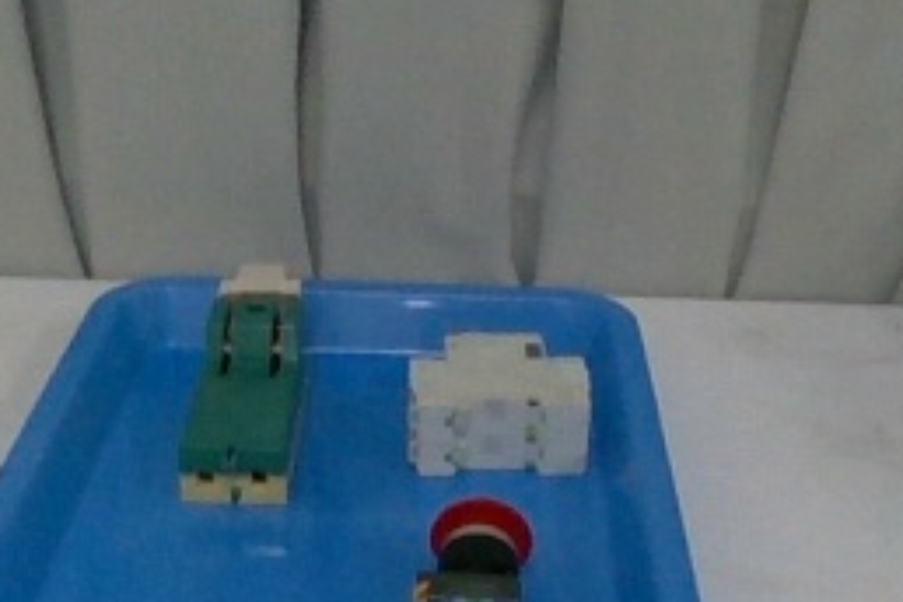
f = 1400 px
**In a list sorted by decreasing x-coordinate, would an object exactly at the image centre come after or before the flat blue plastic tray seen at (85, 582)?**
before

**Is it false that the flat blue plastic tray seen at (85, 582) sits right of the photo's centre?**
yes

